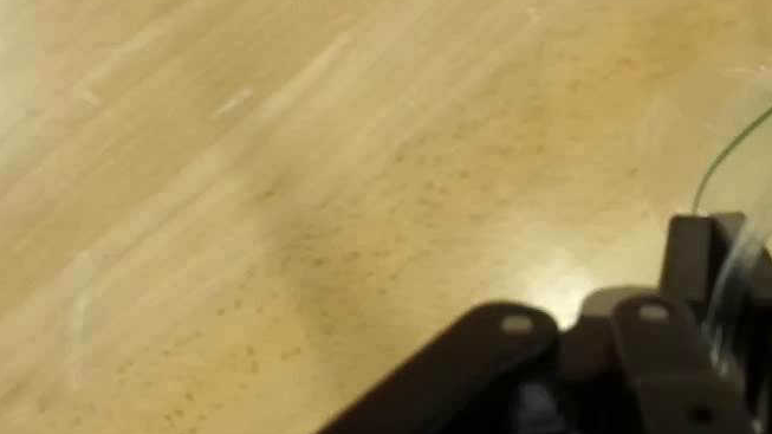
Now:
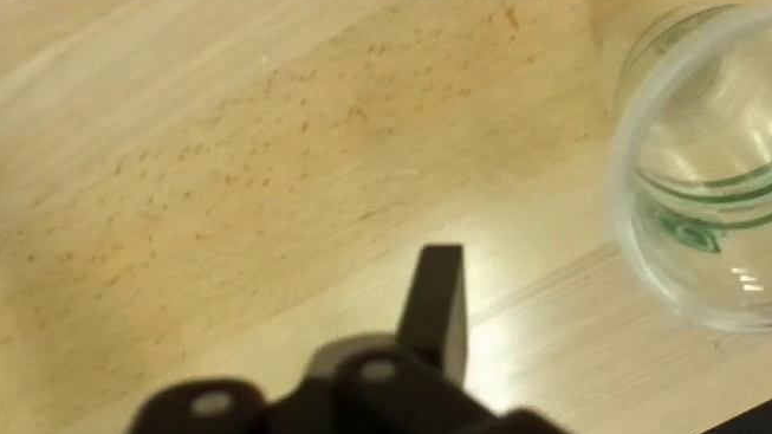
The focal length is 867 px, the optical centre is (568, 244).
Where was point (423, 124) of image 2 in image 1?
[691, 65]
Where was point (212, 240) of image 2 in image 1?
[490, 218]
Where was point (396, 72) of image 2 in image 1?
[664, 13]
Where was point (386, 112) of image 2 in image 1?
[654, 58]
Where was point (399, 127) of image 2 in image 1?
[667, 71]
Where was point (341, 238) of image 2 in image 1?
[613, 198]
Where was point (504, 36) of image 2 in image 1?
out of view
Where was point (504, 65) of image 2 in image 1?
out of view
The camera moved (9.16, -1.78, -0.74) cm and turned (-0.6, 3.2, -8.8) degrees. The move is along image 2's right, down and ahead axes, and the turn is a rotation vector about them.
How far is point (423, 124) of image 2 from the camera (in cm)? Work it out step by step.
Same point in image 1: (691, 65)
Lens distortion: small
With the camera's turn undone = (691, 65) rotated by (0.6, -3.2, 8.8) degrees = (669, 74)
Parallax in x = 669 - 423 = 246 px
Pixels from centre = 669 - 568 = 101 px
Depth = (focal length * move right - pixels from centre * move ahead) / parallax = (867 * 9.16 - 101 * (-0.74)) / 246 = (7941.72 - (-74.74)) / 246 = 8016.46 / 246 = 32.6 cm
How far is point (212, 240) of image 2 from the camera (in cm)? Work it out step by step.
Same point in image 1: (490, 218)
Lens distortion: small
With the camera's turn undone = (490, 218) rotated by (0.6, -3.2, 8.8) degrees = (447, 193)
Parallax in x = 447 - 212 = 235 px
Pixels from centre = 447 - 568 = -121 px
Depth = (focal length * move right - pixels from centre * move ahead) / parallax = (867 * 9.16 - (-121) * (-0.74)) / 235 = (7941.72 - 89.54) / 235 = 7852.18 / 235 = 33.4 cm
